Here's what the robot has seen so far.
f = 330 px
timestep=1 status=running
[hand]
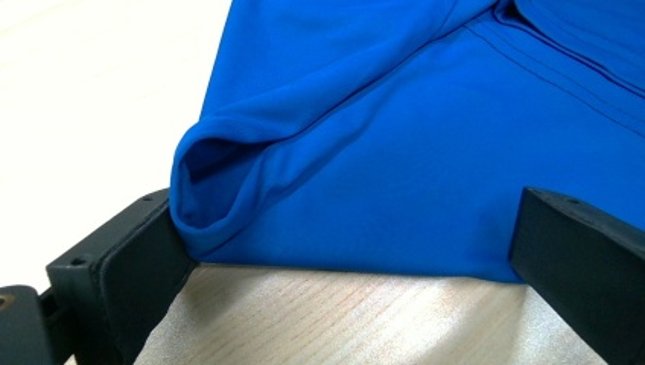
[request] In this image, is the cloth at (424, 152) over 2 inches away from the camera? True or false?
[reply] True.
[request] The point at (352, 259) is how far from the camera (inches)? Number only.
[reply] 3.4
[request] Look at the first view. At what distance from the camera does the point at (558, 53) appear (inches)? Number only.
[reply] 5.0
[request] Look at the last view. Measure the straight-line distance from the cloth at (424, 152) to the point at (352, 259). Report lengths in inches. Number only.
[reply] 1.5
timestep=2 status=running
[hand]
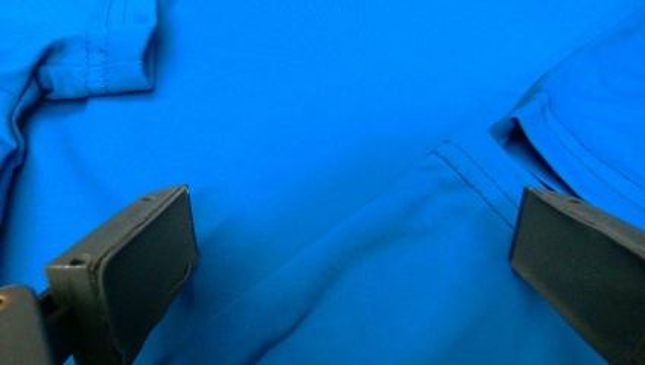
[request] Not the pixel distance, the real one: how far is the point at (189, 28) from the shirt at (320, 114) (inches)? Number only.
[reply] 2.6
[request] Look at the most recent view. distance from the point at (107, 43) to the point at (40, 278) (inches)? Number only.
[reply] 3.0
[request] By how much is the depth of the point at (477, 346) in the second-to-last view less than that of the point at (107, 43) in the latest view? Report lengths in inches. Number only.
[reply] 1.0
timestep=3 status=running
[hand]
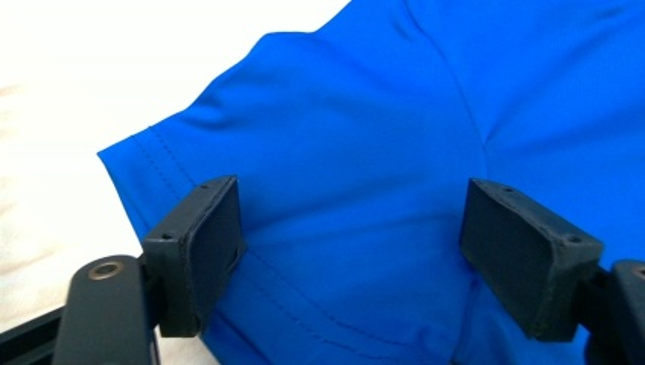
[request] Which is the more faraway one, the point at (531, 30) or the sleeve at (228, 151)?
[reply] point at (531, 30)
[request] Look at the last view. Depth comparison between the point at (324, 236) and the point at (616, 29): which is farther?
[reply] point at (616, 29)
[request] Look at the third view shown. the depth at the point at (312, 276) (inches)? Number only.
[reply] 3.6
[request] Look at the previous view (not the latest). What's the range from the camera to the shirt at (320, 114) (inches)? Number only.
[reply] 4.5
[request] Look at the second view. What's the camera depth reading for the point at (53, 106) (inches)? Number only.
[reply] 4.3
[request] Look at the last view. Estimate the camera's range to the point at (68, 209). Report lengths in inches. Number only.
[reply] 4.2
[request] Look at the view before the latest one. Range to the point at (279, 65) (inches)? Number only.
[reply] 4.9
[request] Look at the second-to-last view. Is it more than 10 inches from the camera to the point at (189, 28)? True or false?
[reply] False.
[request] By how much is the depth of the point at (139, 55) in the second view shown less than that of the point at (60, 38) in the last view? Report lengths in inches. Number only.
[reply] 1.0
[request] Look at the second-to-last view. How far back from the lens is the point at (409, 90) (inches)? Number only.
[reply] 4.8
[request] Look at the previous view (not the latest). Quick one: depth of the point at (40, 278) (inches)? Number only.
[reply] 3.5
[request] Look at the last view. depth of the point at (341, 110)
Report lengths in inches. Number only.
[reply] 4.5
